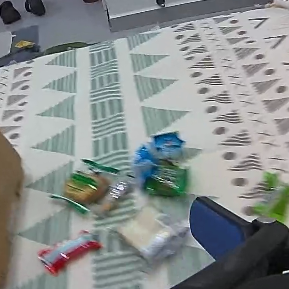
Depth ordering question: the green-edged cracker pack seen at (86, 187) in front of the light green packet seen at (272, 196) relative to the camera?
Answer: No.
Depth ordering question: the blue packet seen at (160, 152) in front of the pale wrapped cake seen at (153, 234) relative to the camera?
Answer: No.
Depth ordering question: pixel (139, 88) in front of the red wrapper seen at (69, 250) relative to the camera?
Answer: No.
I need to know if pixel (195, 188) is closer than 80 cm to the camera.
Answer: Yes.
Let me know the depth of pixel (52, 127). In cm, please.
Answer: Close to 58.3 cm.
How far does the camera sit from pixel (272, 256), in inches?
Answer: I'd estimate 3.3 in.
